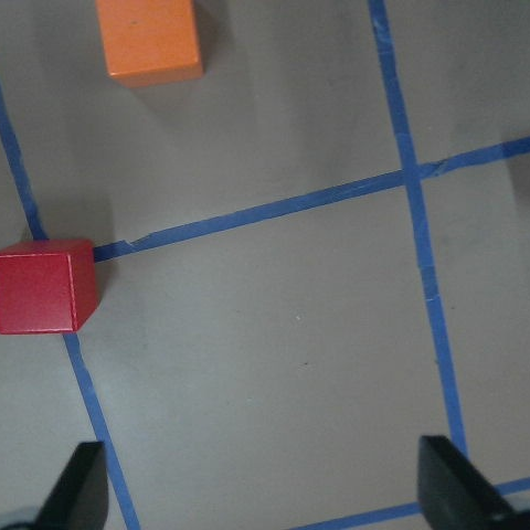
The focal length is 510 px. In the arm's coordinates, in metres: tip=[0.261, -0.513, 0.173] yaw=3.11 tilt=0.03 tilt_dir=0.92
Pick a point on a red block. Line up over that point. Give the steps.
Red block: pixel (43, 281)
Where the gripper would land: (245, 315)
Gap right in the image ≈ -0.117 m
Gap up in the image ≈ 0.035 m
Image right, in the arm's axes = (cos(yaw), sin(yaw)) = (cos(3.11), sin(3.11)) = (-1.000, 0.032)
Image up, in the arm's axes = (-sin(yaw), cos(yaw)) = (-0.032, -1.000)
Move = gap right × image right + gap up × image up = -0.117 × (-1.000, 0.032) + 0.035 × (-0.032, -1.000) = (0.116, -0.039) m
New position = tip + move = (0.261, -0.513) + (0.116, -0.039) = (0.377, -0.552) m
Distance to move = √(0.116² + (-0.039)²) = 0.122 m
Lined up before moving (within 0.02 m)? 0.122 ≥ 0.02, so no
